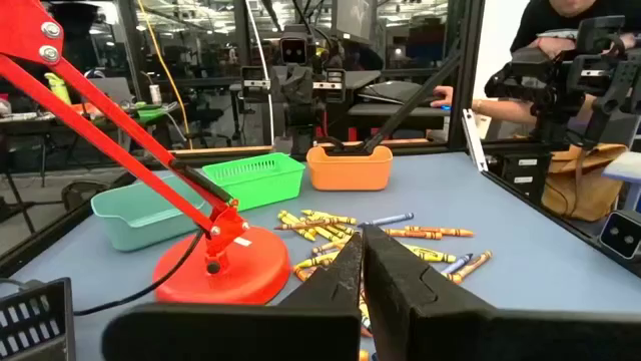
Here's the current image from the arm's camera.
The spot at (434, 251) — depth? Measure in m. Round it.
Roughly 0.39 m
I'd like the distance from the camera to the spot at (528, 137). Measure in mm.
Roughly 845 mm
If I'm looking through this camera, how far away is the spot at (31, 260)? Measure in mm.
Roughly 413 mm
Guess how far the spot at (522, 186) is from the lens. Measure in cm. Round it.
Roughly 82 cm
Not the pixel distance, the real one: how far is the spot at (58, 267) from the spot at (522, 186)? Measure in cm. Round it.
Roughly 94 cm
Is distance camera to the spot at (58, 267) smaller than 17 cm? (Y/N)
N
